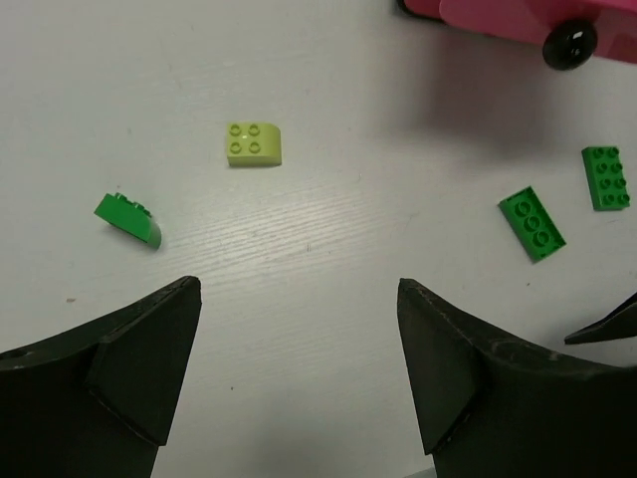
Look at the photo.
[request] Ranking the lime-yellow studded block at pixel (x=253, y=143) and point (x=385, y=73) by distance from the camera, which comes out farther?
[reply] Point (x=385, y=73), by depth.
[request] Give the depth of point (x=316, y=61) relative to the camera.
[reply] Roughly 0.381m.
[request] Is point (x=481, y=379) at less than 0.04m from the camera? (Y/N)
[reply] N.
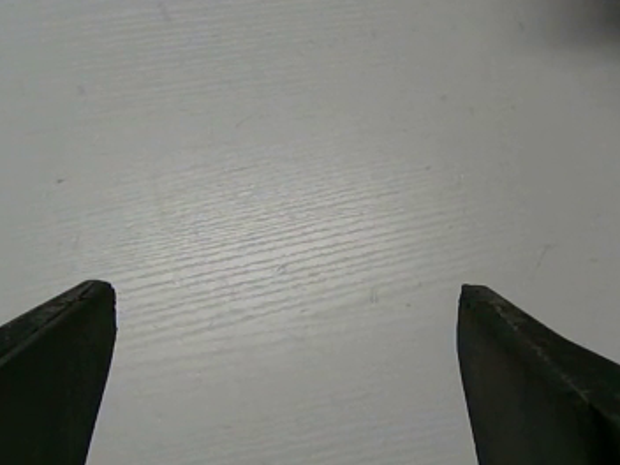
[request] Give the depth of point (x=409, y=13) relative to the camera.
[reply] Roughly 0.403m.
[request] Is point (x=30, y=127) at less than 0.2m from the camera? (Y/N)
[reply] N.
